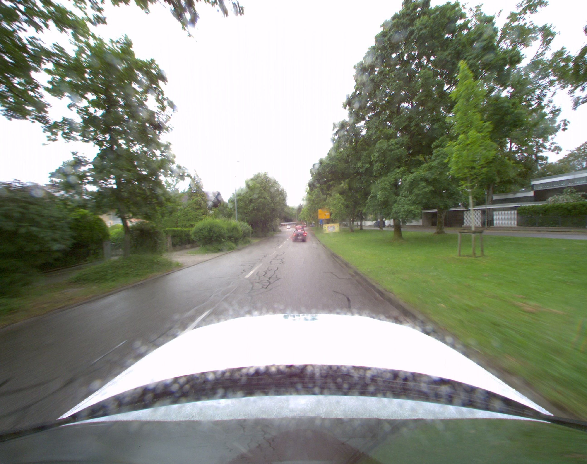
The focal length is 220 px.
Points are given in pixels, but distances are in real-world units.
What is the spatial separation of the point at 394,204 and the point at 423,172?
7.65 ft

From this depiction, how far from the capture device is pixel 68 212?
237 inches

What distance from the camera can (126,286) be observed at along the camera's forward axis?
700cm

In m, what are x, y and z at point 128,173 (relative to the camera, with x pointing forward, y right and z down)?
(7.03, -5.43, -1.81)

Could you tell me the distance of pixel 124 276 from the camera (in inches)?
314

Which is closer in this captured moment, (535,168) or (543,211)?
(543,211)

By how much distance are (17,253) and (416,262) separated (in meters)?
11.8

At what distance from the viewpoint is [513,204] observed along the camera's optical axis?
27829 millimetres

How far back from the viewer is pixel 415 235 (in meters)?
22.6

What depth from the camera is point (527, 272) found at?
581cm

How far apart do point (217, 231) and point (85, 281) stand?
1104 cm

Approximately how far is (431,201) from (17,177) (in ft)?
58.9

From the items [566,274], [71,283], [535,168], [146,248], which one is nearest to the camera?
[566,274]

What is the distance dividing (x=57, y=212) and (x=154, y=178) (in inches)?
127

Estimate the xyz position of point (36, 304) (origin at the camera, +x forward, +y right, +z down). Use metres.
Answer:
(5.04, -5.99, 1.68)

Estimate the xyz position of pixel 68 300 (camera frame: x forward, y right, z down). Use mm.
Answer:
(5449, -5684, 1709)

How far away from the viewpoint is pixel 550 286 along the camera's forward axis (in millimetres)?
4637

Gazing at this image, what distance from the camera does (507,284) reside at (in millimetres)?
4887

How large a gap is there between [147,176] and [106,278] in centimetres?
380

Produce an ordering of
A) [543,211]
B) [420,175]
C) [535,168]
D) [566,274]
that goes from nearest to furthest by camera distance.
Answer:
1. [566,274]
2. [420,175]
3. [543,211]
4. [535,168]

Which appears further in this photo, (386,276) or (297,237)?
(297,237)

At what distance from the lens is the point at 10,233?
5.44 metres
